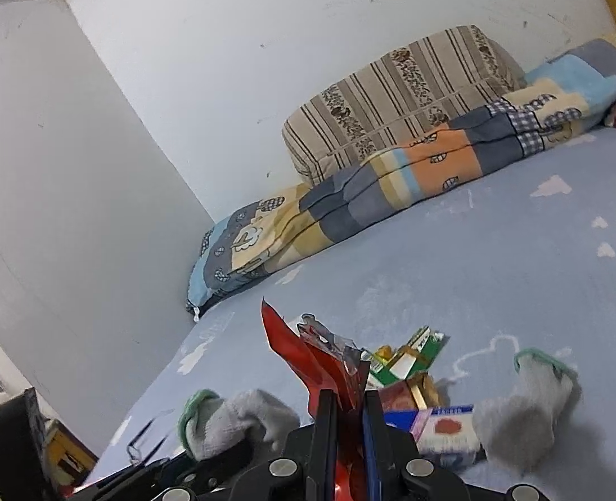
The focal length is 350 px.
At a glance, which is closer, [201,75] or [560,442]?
[560,442]

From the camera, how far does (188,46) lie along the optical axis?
1.220 metres

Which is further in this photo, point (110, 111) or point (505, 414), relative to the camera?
point (110, 111)

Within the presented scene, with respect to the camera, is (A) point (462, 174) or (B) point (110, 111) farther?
(B) point (110, 111)

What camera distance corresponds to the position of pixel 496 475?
0.650 ft

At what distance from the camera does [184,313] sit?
47.71 inches

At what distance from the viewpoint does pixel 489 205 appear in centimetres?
62.5

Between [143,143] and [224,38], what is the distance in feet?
1.883

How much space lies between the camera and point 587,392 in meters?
0.201

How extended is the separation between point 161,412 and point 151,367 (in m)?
0.338

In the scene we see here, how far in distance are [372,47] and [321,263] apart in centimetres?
79.3

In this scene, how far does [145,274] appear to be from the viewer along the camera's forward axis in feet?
3.780

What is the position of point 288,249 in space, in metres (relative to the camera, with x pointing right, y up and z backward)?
(-0.058, 0.003, -1.057)

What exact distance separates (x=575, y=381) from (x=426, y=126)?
91.3 centimetres

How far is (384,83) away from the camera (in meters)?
1.005

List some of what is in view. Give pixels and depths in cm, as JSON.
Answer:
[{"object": "sheet", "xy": [574, 286], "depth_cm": 31.1}, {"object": "loose grey sock", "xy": [524, 420], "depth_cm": 19.4}]

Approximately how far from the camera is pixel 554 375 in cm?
21.4

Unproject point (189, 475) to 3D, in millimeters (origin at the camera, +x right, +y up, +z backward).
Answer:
(-70, -120, -154)
